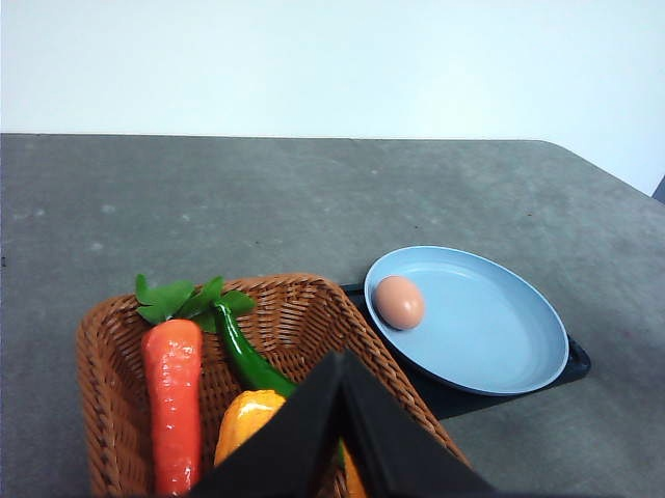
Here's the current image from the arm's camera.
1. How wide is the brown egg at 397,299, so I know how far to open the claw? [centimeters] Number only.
5.2
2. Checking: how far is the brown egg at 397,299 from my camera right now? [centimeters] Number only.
44.3
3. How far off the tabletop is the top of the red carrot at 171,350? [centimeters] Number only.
7.3
